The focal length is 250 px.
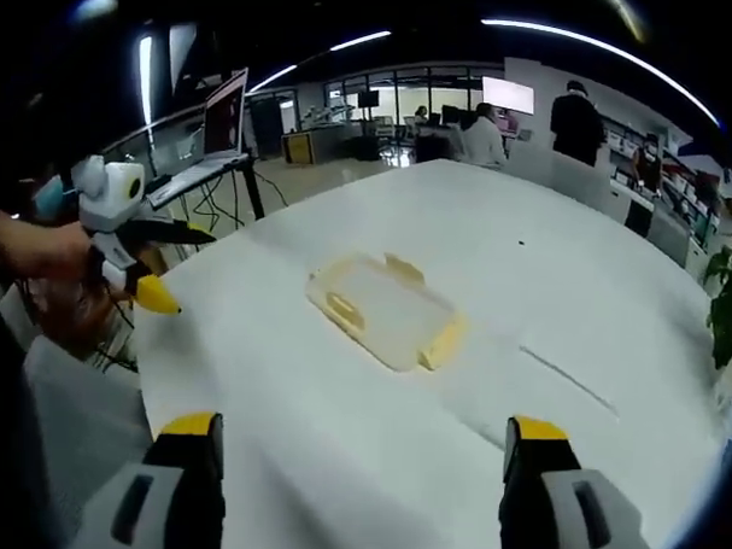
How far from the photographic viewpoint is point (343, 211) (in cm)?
54.0

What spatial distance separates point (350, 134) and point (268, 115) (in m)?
2.096

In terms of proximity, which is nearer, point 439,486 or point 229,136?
point 439,486

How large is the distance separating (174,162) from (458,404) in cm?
596.6

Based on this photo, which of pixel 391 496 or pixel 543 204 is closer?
pixel 391 496

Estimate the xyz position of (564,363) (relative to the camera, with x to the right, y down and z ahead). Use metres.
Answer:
(0.220, 0.092, 0.203)

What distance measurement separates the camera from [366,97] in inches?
140.64

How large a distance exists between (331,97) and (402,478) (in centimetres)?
644.9

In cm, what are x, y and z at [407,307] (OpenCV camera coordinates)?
(4.7, 3.7, 28.7)

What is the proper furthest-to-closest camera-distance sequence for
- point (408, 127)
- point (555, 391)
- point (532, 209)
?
point (408, 127) → point (532, 209) → point (555, 391)

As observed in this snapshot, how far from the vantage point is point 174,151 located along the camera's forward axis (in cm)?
367.2

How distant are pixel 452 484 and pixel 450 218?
0.455 m

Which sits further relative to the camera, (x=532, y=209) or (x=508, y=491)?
(x=532, y=209)

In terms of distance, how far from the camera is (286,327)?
0.277 metres

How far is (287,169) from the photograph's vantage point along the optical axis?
14.502 feet

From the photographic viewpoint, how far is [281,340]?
0.858 feet

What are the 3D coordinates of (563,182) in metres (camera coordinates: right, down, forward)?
(0.743, -0.367, 0.698)

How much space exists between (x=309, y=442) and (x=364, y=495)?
6.4cm

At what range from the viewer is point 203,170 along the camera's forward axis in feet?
1.774

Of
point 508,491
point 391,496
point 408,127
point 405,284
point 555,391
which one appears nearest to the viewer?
point 508,491

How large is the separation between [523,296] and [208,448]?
14.06 inches

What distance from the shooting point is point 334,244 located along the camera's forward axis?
42.2 centimetres

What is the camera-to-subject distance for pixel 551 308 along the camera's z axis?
0.271m
